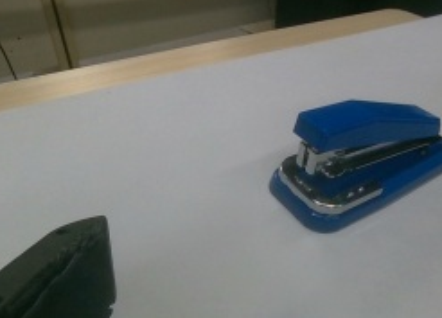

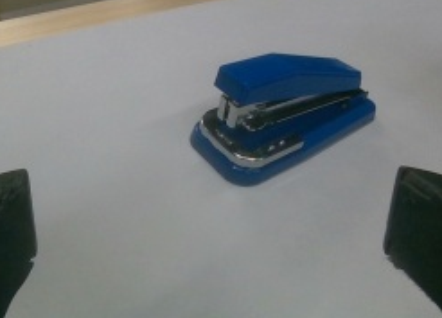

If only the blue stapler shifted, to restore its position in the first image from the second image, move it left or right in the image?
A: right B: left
A: right
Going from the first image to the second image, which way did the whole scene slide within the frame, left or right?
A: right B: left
B: left
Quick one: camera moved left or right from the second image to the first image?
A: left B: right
A: left
